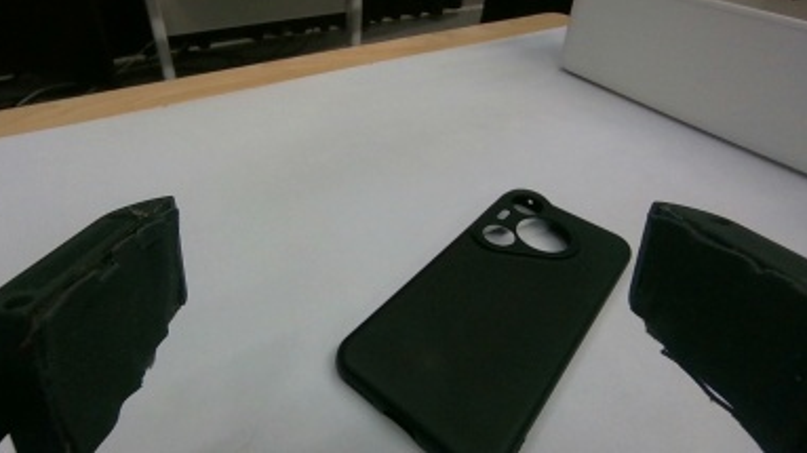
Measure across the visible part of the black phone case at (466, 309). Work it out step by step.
Real size ≈ 7.4 cm
Endpoints: (414, 279), (563, 367)
Size in pixels = sqrt((563 - 414)^2 + (367 - 279)^2) = 173 px
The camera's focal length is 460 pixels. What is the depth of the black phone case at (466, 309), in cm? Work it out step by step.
Depth = focal length * real size / size in pixels = 460 * 7.4 / 173 = 19.7 cm
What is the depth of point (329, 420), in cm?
17.8
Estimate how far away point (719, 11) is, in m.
0.33
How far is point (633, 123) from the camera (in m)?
0.38
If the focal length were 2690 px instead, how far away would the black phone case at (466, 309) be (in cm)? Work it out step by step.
Depth = focal length * real size / size in pixels = 2690 * 7.4 / 173 = 115.1 cm
